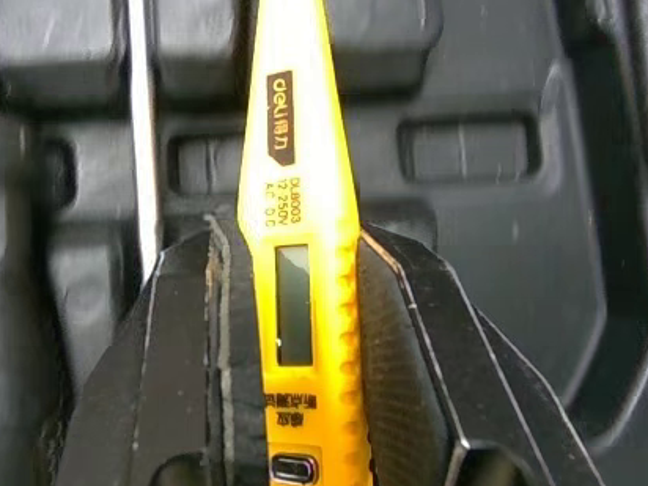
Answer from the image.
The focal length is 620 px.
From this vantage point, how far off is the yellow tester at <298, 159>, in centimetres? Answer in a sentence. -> Relative to the camera, the yellow tester at <298, 159> sits at a depth of 9.5 centimetres.
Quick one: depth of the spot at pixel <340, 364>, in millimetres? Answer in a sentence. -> The distance between the lens and the spot at pixel <340, 364> is 88 millimetres.
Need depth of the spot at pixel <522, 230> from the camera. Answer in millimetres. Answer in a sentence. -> Seen from the camera, the spot at pixel <522, 230> lies at a depth of 127 millimetres.
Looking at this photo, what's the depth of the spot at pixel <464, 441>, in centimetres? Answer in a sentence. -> Measured from the camera, the spot at pixel <464, 441> is 6.0 centimetres away.
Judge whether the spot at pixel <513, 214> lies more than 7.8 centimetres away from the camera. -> Yes
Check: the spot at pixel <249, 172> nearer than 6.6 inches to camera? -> Yes
